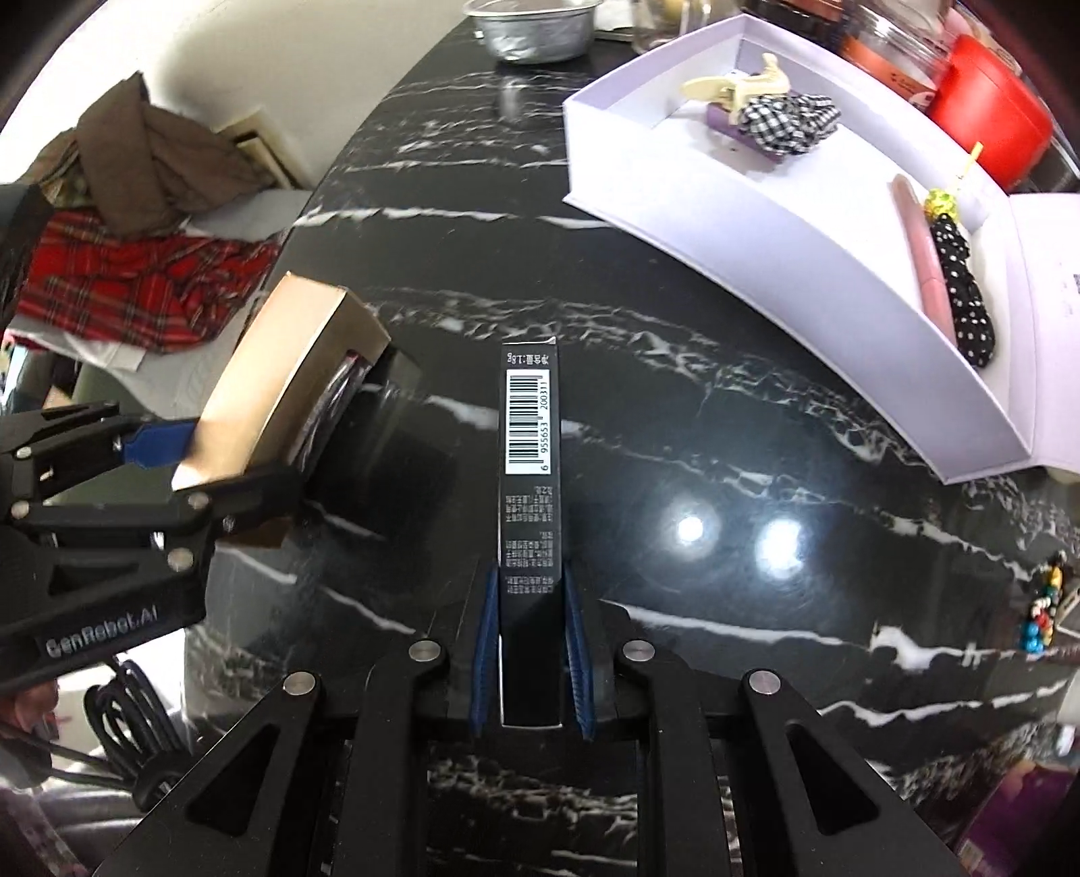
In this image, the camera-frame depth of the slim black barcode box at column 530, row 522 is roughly 11.4cm.
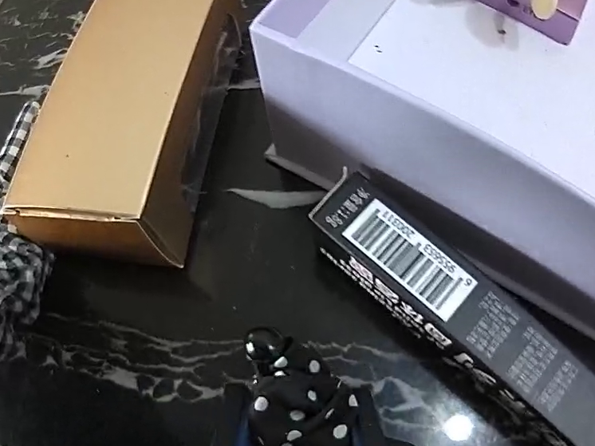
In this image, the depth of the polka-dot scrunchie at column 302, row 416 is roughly 10.5cm.
